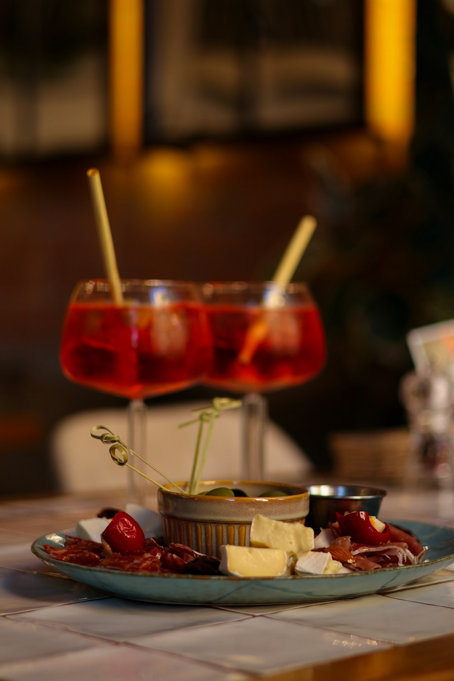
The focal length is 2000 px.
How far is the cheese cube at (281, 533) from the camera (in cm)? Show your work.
Edges: (250, 529), (314, 543)
True size ≈ 3.5 cm
Apparent size = √((314 − 250)² + (543 − 529)²) = 66 px
Distance = focal length × true size / apparent size = 2000 × 3.5 / 66 = 106.1 cm
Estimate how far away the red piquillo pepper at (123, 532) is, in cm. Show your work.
Edges: (101, 538), (145, 538)
True size ≈ 2.4 cm
Apparent size = 145 − 101 = 44 px
Distance = focal length × true size / apparent size = 2000 × 2.4 / 44 = 109.1 cm
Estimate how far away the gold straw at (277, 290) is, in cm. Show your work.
Edges: (311, 215), (242, 363)
True size ≈ 11.5 cm
Apparent size = √((311 − 242)² + (363 − 215)²) = 163 px
Distance = focal length × true size / apparent size = 2000 × 11.5 / 163 = 141.1 cm
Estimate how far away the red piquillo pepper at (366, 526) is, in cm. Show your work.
Edges: (339, 529), (389, 529)
True size ≈ 2.7 cm
Apparent size = 389 − 339 = 50 px
Distance = focal length × true size / apparent size = 2000 × 2.7 / 50 = 108.0 cm
